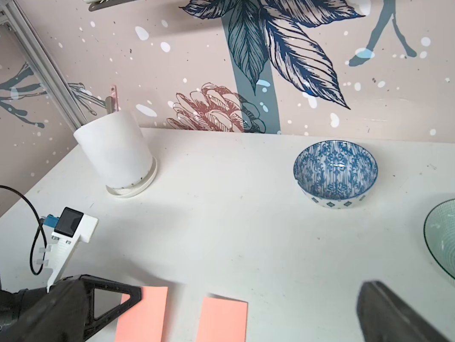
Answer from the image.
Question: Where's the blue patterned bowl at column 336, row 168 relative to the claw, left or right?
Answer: right

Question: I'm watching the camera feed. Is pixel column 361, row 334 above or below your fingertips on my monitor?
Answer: below

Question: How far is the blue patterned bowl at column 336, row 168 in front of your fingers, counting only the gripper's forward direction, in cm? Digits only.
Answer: 34.5

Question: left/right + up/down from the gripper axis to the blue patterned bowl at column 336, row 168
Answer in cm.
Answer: 19.2 to the right; 18.0 down

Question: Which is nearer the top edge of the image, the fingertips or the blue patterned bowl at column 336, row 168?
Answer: the blue patterned bowl at column 336, row 168

